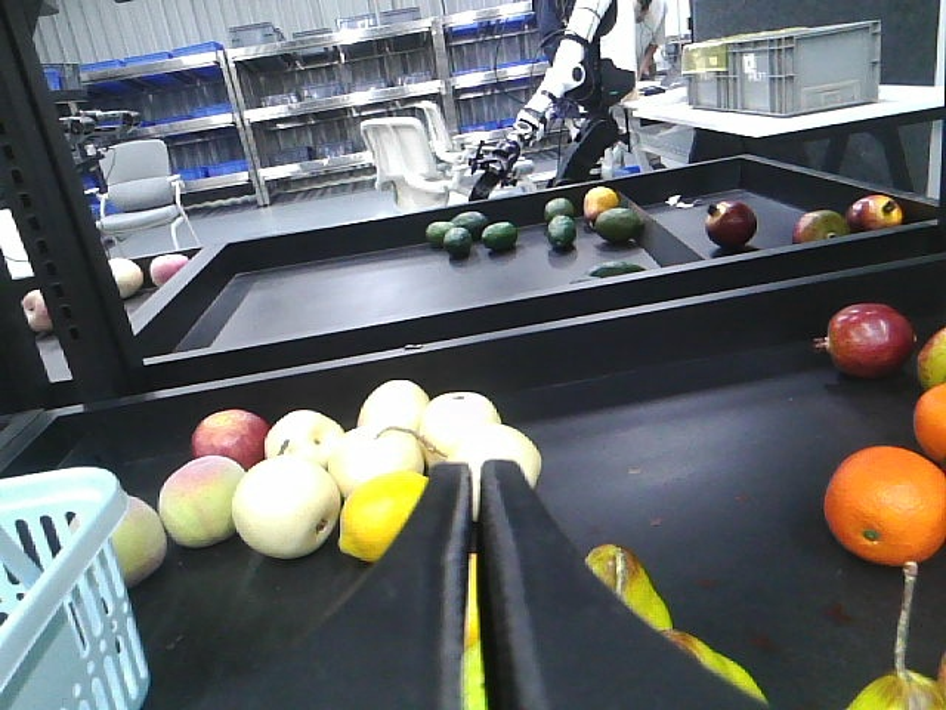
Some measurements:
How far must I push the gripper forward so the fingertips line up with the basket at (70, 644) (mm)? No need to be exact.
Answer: 221
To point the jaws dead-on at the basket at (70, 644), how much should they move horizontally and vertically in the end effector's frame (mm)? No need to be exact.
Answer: left: 218; down: 236
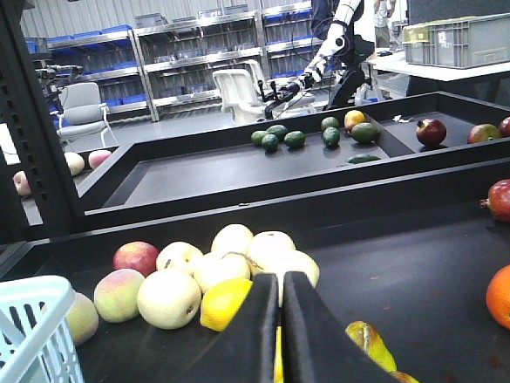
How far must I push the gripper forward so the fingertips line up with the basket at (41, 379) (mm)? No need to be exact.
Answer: 221
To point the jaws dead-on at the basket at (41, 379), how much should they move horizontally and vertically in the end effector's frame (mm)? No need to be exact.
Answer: left: 218; down: 235
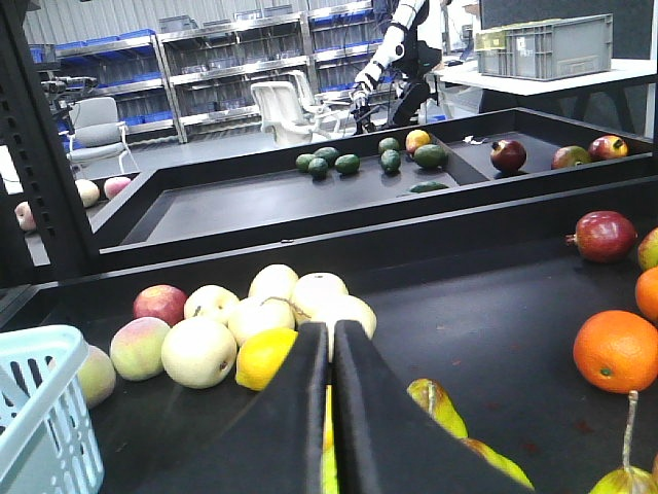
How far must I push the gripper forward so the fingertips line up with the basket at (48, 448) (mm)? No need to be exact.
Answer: 221
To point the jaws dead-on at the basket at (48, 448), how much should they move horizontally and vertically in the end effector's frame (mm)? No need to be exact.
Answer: left: 218; down: 236
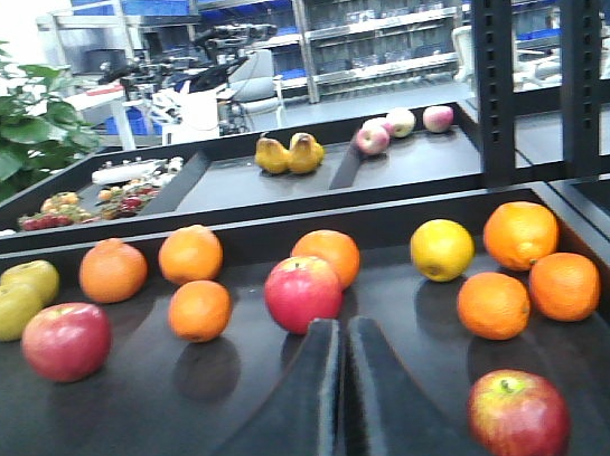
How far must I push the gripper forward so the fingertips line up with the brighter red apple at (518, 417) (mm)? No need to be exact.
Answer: 212
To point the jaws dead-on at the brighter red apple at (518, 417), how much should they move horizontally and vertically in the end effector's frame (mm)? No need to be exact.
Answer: right: 129; down: 196
